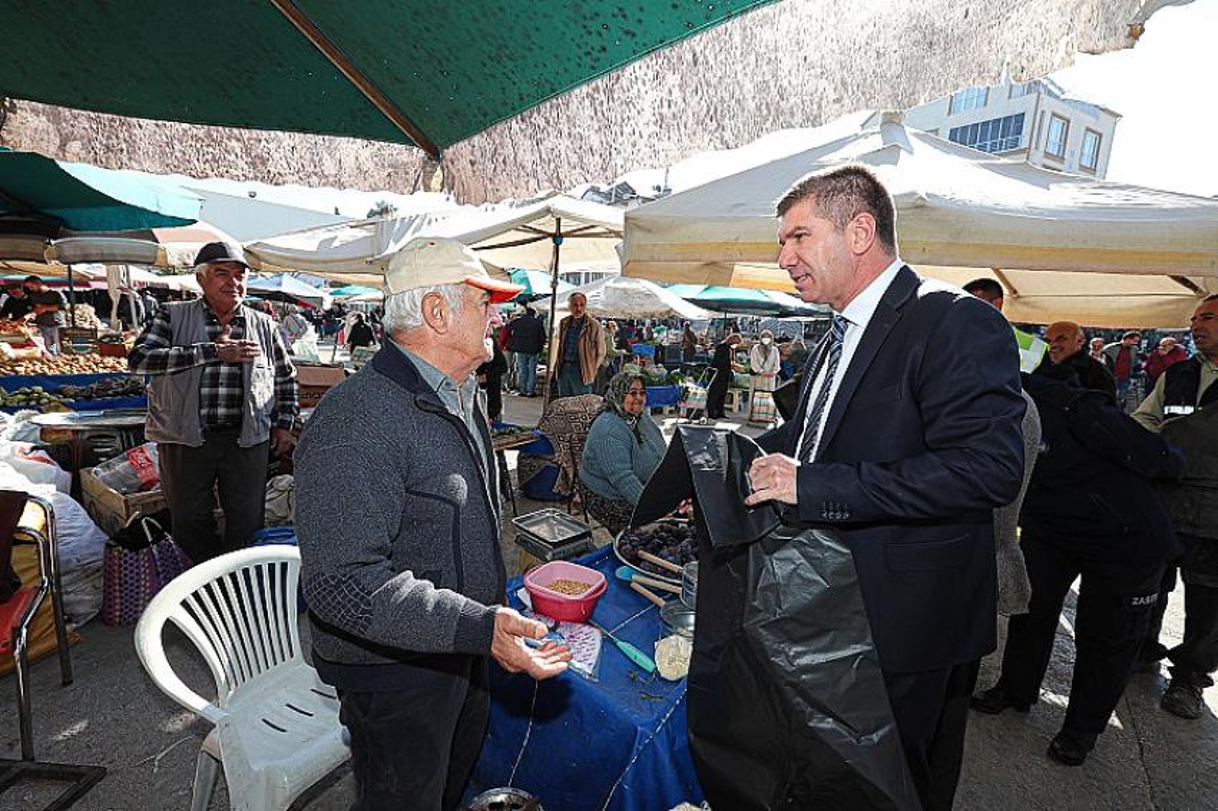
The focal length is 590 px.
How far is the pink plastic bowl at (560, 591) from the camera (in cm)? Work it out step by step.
Opposite edges: (523, 585), (607, 585)
True size: about 31.8 cm
Size in pixels = 607 - 523 = 84 px
Depth = focal length * true size / size in pixels = 590 * 31.8 / 84 = 223.4 cm
